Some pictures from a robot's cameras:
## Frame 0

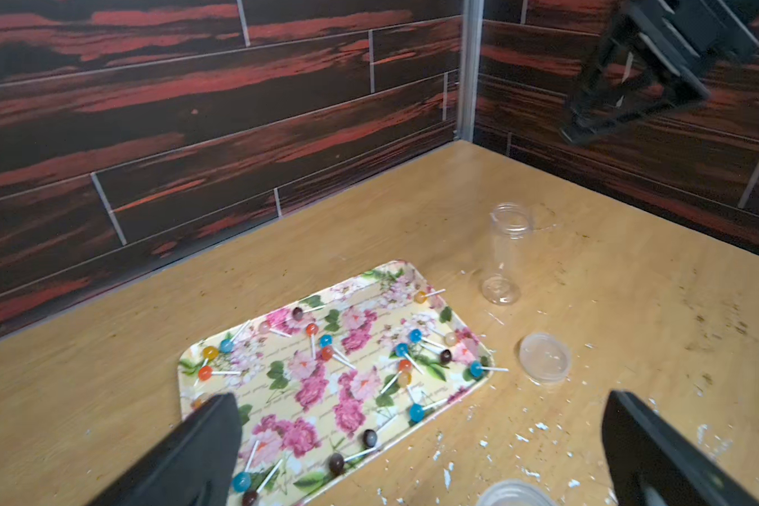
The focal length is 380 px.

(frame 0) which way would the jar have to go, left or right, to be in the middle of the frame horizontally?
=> left
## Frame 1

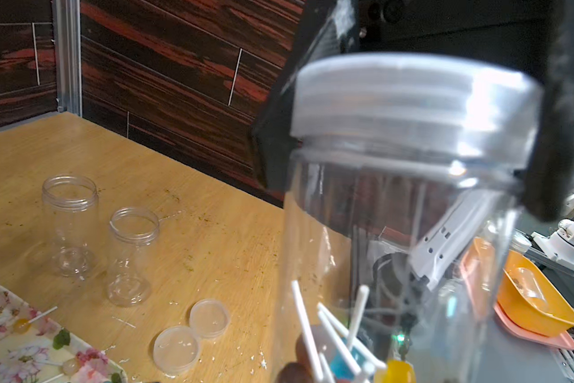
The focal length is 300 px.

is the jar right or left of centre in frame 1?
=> left
